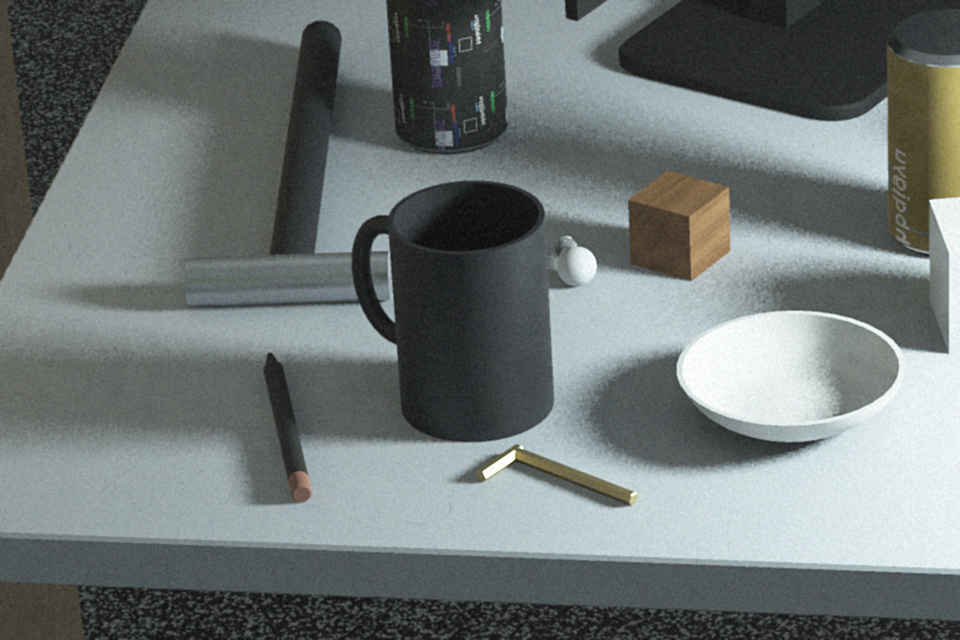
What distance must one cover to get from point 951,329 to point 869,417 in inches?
4.04

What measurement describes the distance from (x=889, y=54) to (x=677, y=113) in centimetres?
23.1

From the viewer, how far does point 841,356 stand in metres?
2.093

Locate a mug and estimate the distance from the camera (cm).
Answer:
(465, 308), 202.2 cm

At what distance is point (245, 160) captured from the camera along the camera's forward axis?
235.0 centimetres

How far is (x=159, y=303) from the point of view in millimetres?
2205

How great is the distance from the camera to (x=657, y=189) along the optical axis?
220.5 centimetres

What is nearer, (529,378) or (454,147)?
(529,378)

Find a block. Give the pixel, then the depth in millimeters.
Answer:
(679,225), 2183 millimeters

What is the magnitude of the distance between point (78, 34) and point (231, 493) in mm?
2606

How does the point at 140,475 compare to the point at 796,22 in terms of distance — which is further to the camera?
the point at 796,22

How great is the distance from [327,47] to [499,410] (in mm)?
436

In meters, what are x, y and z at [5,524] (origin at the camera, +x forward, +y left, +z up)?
(2.015, 0.236, -0.102)

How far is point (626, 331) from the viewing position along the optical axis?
84.68 inches

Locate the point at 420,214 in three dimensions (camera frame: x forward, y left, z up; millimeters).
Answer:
(2071, 30, 54)

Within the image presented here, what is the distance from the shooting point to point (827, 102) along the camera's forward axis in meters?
2.353

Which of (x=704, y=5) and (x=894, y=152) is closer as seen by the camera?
(x=894, y=152)

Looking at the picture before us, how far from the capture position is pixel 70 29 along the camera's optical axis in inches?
180.87

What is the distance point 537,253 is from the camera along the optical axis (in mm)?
2030
